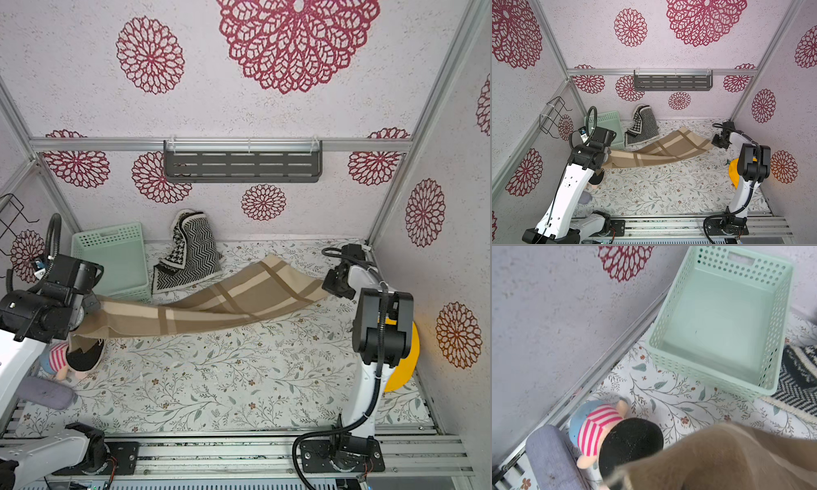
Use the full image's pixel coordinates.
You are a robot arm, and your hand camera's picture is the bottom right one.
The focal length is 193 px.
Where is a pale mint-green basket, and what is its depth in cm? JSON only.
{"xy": [711, 375], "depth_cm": 36.2}
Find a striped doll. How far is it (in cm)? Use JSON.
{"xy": [601, 429], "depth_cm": 32.1}
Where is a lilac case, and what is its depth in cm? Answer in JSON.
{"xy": [556, 474], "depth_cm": 32.8}
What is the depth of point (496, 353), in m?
0.284
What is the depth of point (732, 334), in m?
0.481
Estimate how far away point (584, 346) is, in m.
0.429
